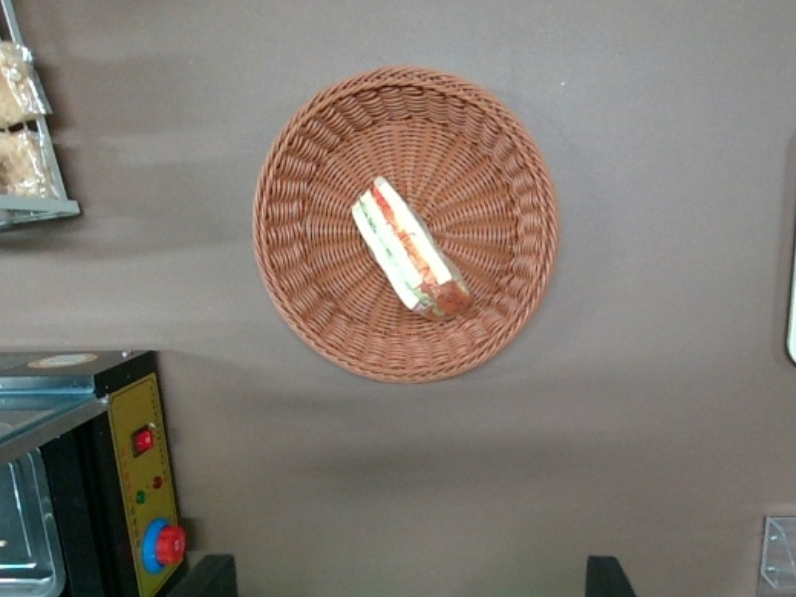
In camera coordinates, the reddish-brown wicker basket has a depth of 58 cm.
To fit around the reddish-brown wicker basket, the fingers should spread 29 cm.
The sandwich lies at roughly 53 cm from the camera.
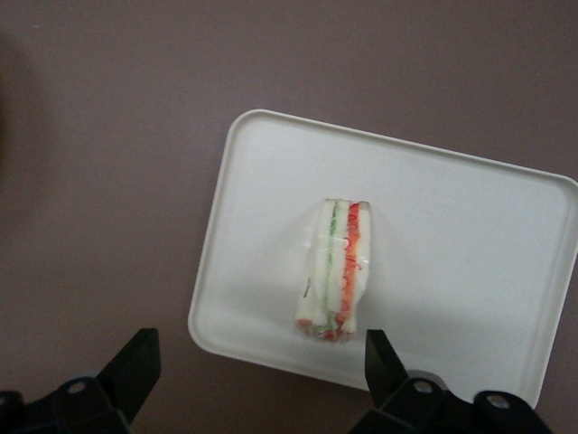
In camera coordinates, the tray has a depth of 37 cm.
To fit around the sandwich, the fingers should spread 6 cm.
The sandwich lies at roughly 33 cm from the camera.
